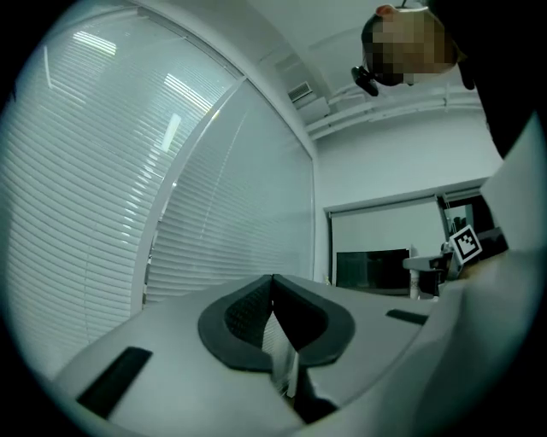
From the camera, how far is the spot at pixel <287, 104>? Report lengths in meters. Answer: approximately 1.20 meters
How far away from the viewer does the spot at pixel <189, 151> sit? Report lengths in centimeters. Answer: approximately 40 centimeters
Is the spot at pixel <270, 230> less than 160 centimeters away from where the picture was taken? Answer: yep
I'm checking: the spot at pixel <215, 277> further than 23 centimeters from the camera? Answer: yep
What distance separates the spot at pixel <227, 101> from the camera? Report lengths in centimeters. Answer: approximately 56 centimeters
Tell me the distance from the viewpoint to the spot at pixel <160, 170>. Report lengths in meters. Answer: approximately 0.32 meters
